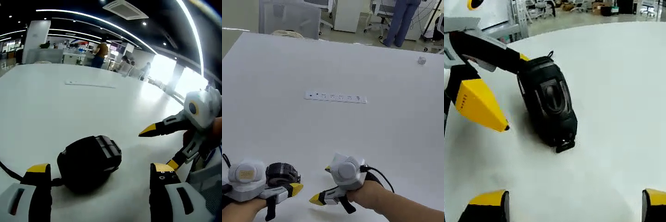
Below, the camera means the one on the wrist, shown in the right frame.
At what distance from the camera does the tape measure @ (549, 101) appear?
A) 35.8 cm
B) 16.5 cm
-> B)
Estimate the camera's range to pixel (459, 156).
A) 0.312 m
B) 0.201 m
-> B)
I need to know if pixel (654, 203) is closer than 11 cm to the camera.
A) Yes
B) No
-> A)
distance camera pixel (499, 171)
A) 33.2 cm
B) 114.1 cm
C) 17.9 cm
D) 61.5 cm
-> C)
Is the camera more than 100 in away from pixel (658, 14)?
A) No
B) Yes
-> B)
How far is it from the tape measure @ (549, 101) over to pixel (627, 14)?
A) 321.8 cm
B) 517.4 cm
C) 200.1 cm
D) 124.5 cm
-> B)
